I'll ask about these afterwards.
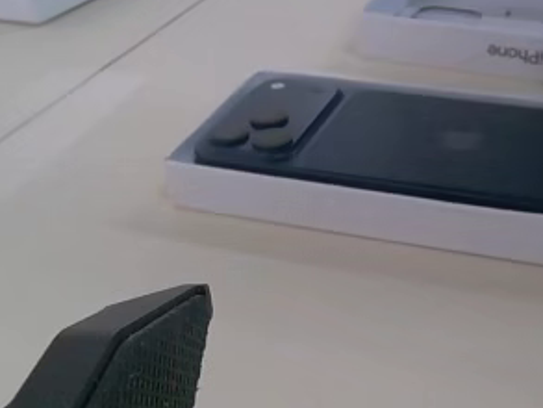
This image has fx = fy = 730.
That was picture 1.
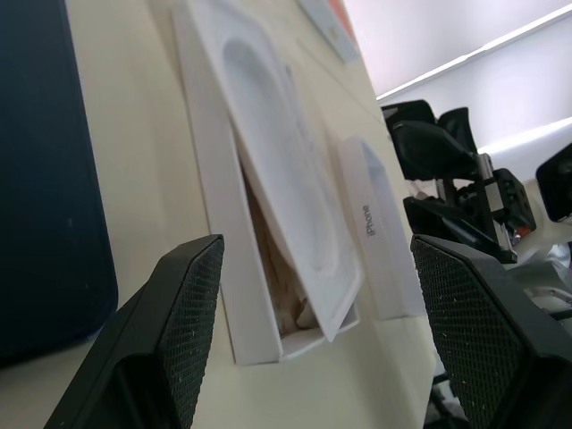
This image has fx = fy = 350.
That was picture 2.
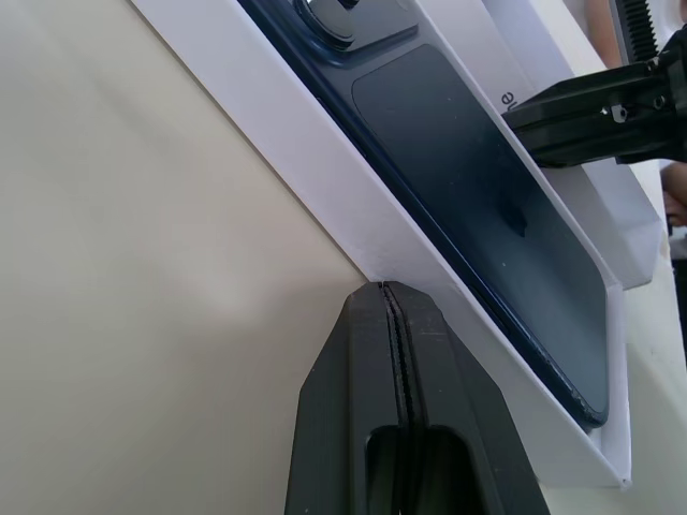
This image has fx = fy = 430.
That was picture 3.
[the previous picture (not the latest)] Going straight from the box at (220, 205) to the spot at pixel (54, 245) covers 7.3 centimetres.
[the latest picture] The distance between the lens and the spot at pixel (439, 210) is 9.4 centimetres.
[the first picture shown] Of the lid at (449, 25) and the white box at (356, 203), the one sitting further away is the lid.
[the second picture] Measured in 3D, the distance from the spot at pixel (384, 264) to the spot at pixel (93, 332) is 28.1 centimetres.
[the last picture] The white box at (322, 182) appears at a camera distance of 9.6 centimetres.
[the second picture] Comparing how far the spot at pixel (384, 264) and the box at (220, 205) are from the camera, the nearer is the box at (220, 205).
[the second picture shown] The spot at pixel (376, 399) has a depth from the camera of 25.0 centimetres.
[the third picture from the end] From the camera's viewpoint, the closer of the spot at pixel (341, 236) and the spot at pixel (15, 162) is the spot at pixel (341, 236).
